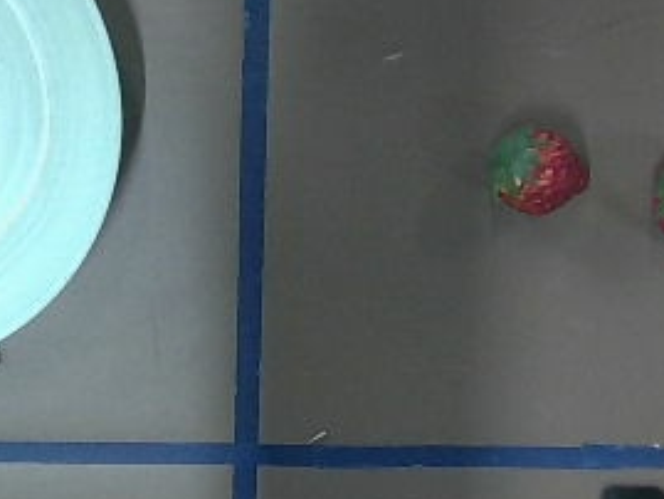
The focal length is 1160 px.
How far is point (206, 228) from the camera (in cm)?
44.9
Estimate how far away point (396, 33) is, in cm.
42.6
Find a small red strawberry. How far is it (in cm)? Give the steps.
Position in the image: (536, 174)
Edge pixels: (508, 134), (560, 207)
Size in pixels = √((560 − 508)² + (207 − 134)²) = 90 px
Physical size ≈ 3.2 cm
Distance from the camera = focal length × physical size / size in pixels = 1160 × 3.2 / 90 = 41.2 cm
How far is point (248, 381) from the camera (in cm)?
46.6
